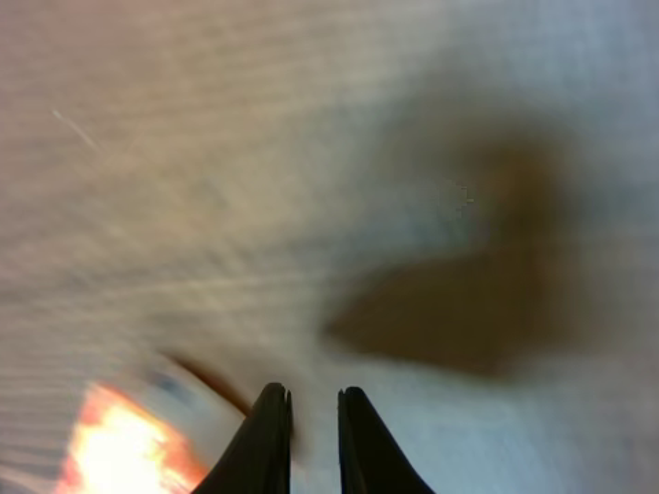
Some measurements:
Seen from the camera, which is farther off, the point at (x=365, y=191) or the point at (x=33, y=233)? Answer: The point at (x=33, y=233).
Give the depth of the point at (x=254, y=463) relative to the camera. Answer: 6.3 cm.
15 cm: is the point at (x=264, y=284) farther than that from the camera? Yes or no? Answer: No.
